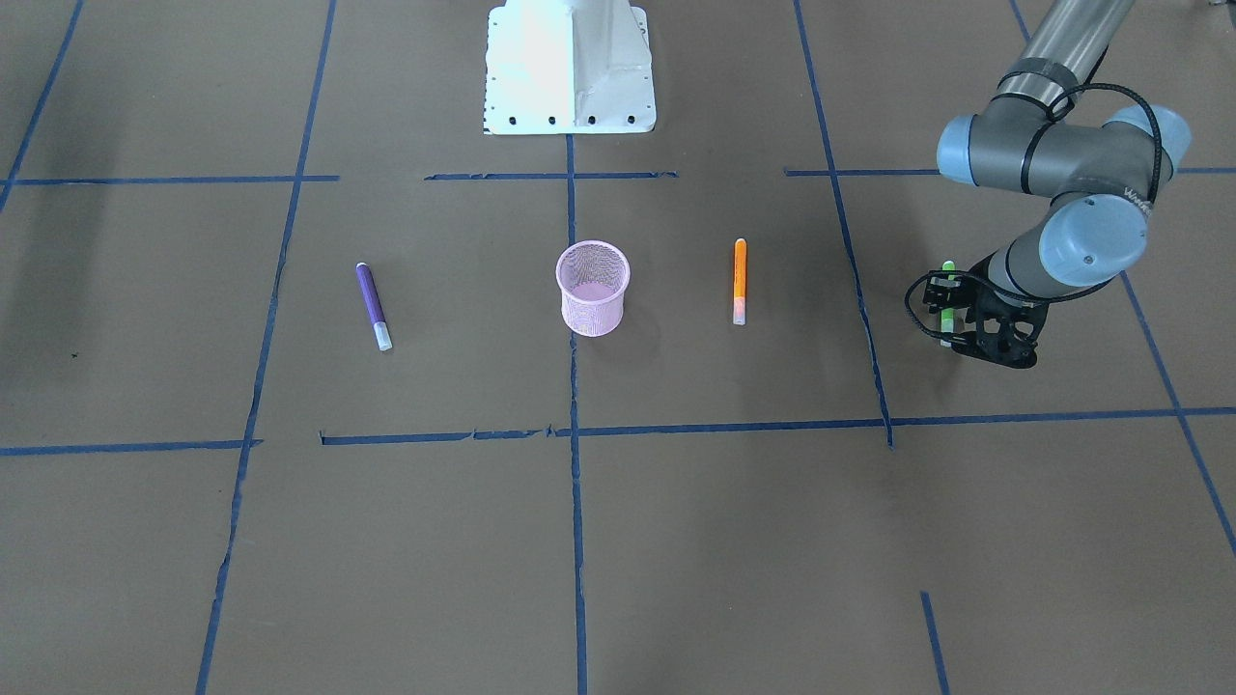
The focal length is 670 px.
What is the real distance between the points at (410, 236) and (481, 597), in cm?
50.0
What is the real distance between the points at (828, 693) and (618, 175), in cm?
73.7
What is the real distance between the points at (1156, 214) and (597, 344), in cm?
87.9
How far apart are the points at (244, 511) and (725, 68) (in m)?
0.956
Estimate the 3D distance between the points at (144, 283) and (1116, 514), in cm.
128.4
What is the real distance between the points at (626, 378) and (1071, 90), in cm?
59.7
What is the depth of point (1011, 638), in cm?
75.6
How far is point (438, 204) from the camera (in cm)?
96.5
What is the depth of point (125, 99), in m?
1.019
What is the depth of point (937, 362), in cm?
89.6
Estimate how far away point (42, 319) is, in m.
0.864
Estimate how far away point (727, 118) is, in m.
1.062
